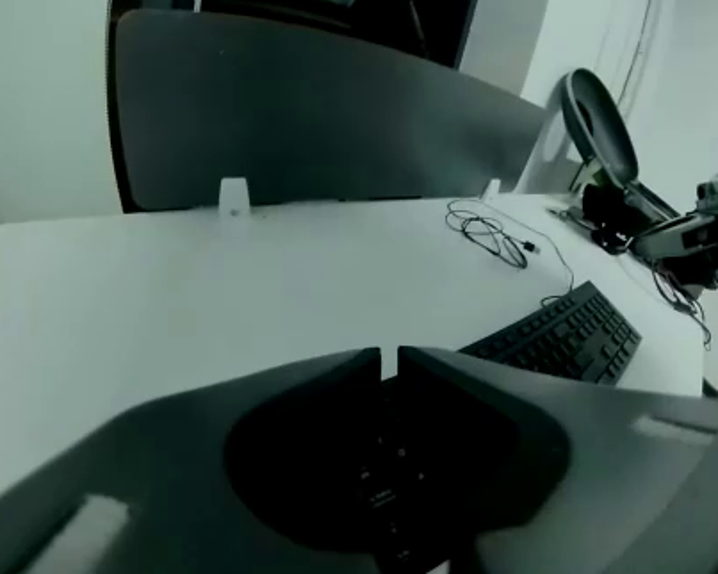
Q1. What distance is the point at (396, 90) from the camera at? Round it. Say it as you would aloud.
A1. Thirty-one centimetres.

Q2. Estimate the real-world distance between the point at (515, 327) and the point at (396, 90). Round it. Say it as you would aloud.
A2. Thirty-five centimetres.

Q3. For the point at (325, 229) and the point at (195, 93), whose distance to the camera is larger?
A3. The point at (325, 229).

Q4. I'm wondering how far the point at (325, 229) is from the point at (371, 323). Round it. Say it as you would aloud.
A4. Seventeen centimetres.

